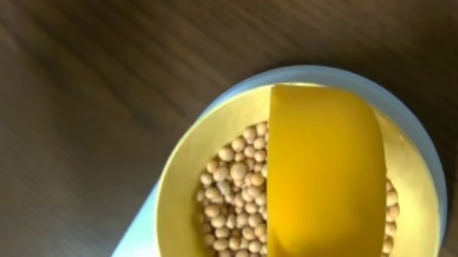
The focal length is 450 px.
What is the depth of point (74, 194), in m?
0.29
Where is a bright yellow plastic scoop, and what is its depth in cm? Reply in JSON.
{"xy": [327, 194], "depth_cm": 11.3}
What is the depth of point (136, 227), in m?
0.26
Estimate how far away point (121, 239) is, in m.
0.29
